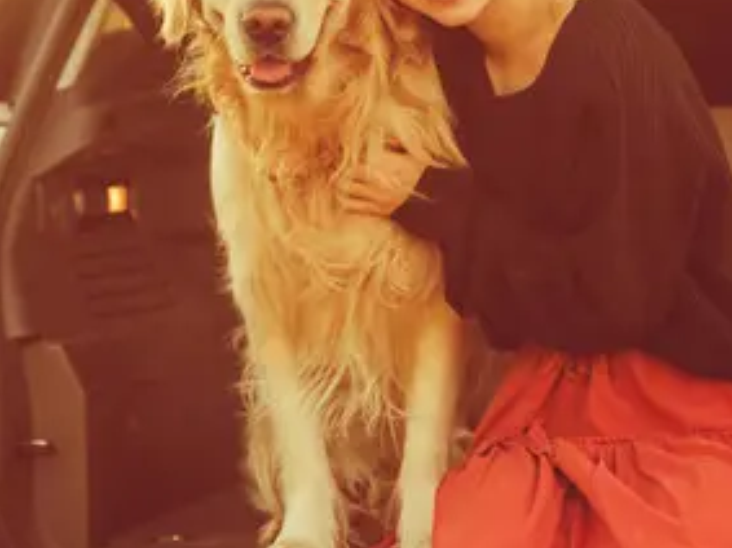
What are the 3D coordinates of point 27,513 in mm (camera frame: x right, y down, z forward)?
(-481, 340, 3458)

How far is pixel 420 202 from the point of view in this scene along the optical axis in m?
3.21

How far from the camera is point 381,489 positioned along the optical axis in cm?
357

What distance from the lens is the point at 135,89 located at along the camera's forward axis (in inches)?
154

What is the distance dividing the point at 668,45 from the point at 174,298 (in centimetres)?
120

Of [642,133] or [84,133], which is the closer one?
[642,133]

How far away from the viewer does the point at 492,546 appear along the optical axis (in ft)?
9.05

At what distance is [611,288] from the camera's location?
116 inches

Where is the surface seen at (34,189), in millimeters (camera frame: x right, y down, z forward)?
(-481, -122, 3531)

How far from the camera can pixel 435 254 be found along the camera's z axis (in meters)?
3.33

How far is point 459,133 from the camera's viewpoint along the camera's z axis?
10.5 feet

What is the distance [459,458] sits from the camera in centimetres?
342

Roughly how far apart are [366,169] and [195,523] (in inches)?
33.9

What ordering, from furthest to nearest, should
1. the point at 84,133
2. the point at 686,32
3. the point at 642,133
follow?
1. the point at 686,32
2. the point at 84,133
3. the point at 642,133

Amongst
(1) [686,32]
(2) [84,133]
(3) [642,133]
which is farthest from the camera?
(1) [686,32]

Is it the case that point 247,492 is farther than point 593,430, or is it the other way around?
point 247,492

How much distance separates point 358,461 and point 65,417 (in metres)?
0.43

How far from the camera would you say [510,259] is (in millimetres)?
3030

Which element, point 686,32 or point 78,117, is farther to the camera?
point 686,32

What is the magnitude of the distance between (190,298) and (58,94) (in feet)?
1.72

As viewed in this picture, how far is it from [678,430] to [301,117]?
67 cm

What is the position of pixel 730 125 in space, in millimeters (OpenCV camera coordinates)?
(682, -278, 4569)

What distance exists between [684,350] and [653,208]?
0.18 m
